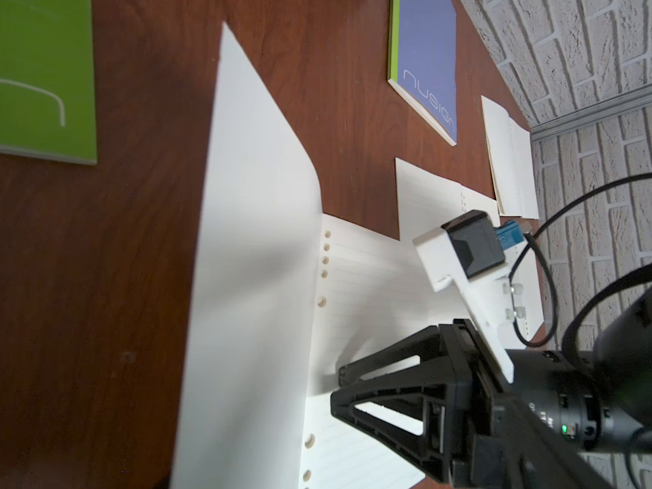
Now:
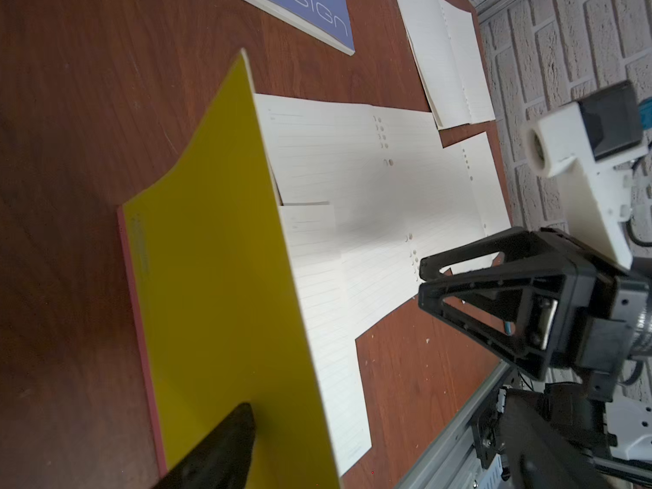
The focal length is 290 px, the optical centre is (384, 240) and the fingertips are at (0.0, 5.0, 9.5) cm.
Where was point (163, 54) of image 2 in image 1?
[358, 121]
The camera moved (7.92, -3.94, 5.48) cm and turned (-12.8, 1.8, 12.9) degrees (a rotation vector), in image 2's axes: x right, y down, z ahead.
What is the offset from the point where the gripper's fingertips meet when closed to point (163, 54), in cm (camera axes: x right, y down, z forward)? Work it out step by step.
Match in image 1: (358, 121)
Lens distortion: small
Without the rotation = (358, 121) rotated by (12.8, -1.8, -12.9) degrees = (308, 48)
Disparity in x = 308 - 163 = 145 px
Pixels from centre = 308 - 384 = -76 px
Depth = (focal length × move right - pixels from centre × move ahead) / disparity = (290 × 7.92 - (-76) × 5.48) / 145 = (2296.8 - (-416.48)) / 145 = 2713.28 / 145 = 18.7 cm
Right of the camera ≈ -14.3 cm
Down from the camera ≈ -11.3 cm
From the fingertips = (right, down, depth) - fingertips = (-14.3, -11.3, 18.7) - (0.0, 5.0, 9.5) = (-14.3, -16.3, 9.2) cm
If I closed now, would that point be between the fingertips? no
